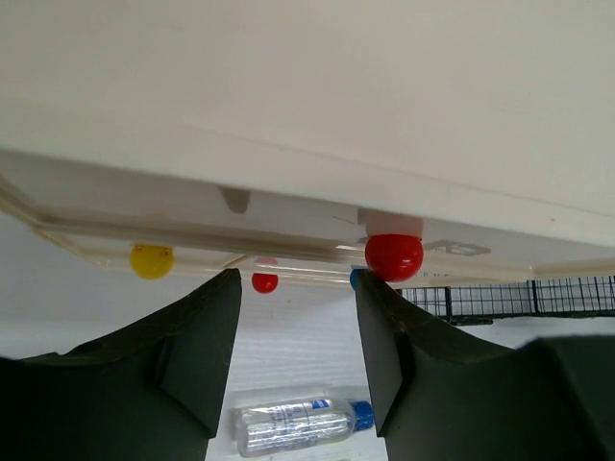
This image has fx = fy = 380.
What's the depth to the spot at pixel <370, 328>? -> Around 4.4 inches.
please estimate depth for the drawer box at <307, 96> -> Around 3.0 inches.
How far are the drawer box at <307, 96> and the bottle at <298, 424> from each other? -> Around 11.4 inches.
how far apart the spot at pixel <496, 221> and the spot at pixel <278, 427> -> Around 10.4 inches.
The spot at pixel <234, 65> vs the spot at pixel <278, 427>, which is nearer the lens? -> The spot at pixel <234, 65>.
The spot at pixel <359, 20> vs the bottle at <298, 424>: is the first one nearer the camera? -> Yep.
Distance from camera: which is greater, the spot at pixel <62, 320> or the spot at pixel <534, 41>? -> The spot at pixel <62, 320>.
